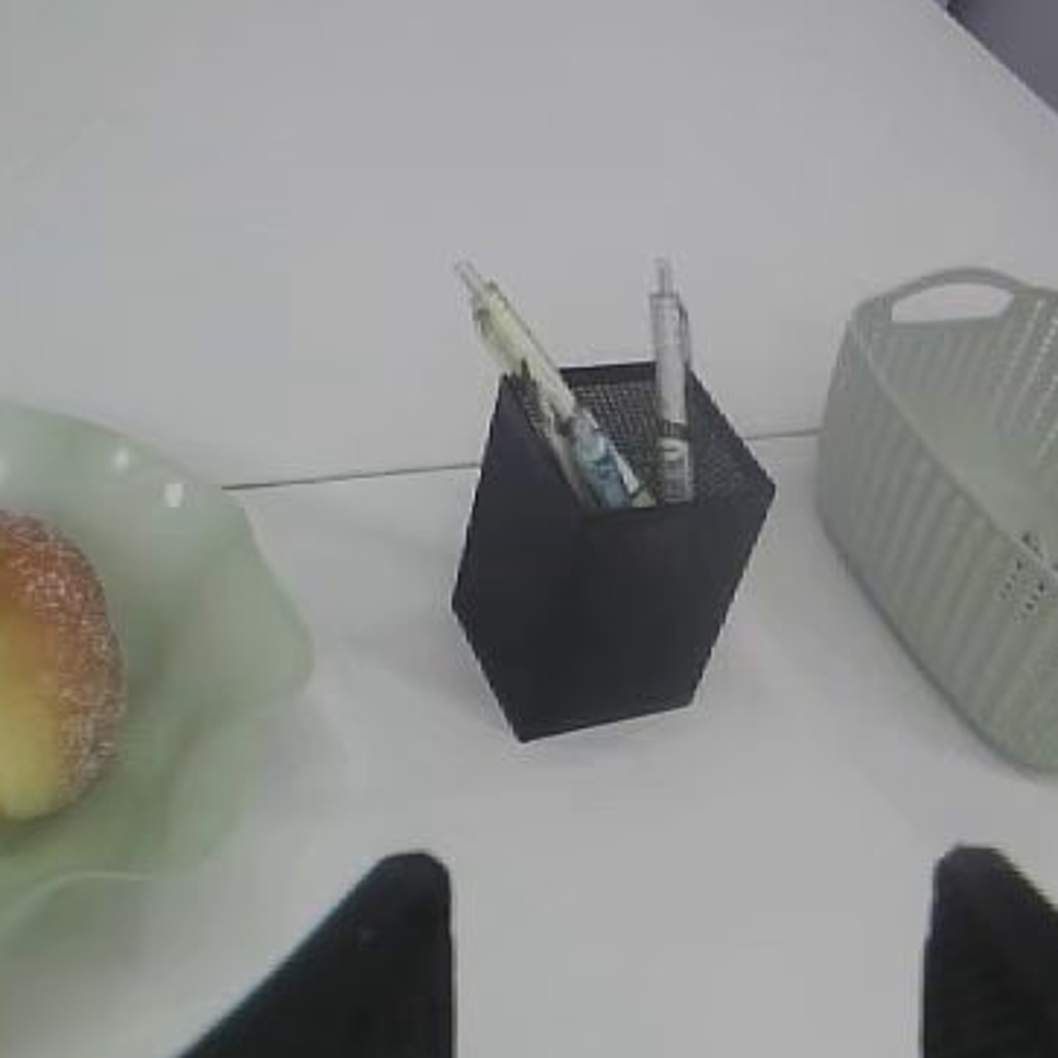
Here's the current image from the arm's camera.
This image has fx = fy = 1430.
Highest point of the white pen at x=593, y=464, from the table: 133 mm.
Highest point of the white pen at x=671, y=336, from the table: 131 mm.
